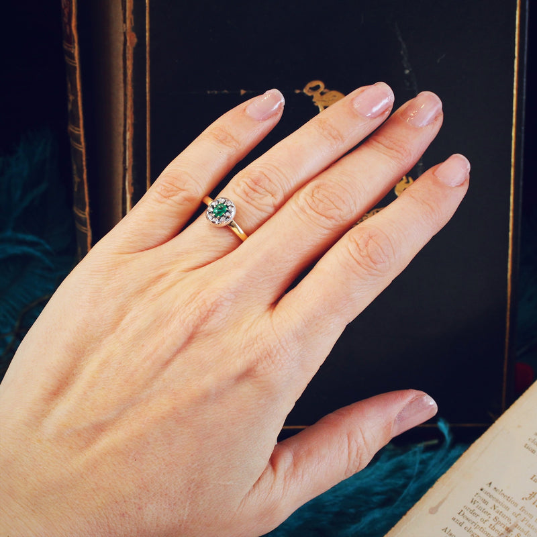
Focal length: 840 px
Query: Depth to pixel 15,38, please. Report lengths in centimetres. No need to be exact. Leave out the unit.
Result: 33
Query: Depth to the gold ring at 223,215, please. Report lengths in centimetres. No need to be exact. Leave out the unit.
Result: 25
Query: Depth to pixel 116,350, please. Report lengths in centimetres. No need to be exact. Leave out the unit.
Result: 25
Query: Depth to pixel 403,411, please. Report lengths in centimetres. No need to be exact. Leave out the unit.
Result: 26
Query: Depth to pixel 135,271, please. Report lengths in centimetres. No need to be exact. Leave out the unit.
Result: 26
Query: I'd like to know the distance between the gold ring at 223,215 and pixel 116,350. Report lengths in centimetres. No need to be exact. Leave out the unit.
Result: 5
